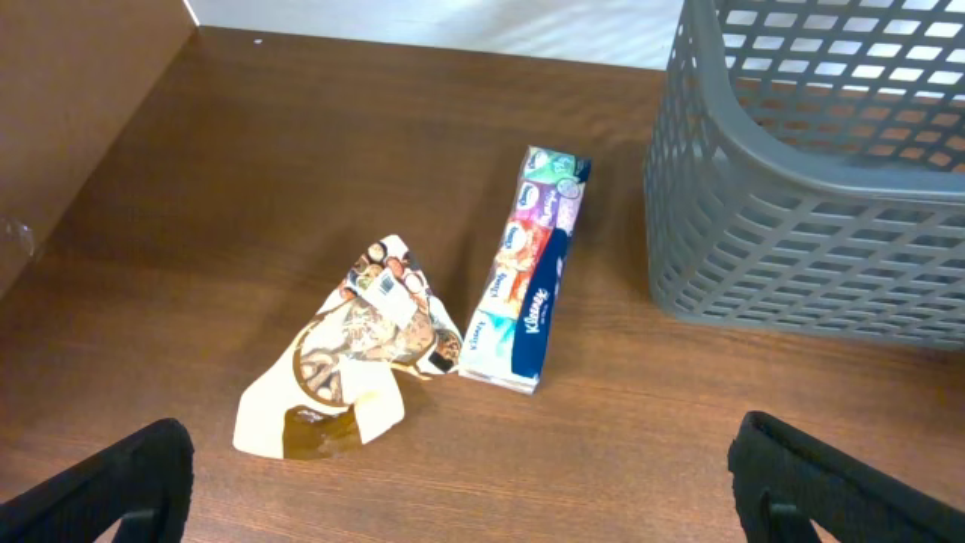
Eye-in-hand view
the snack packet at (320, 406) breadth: 11.7 centimeters.
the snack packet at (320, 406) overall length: 19.3 centimeters.
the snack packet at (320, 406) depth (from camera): 42.4 centimeters.
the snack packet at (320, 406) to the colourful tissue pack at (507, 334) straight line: 17.5 centimeters.
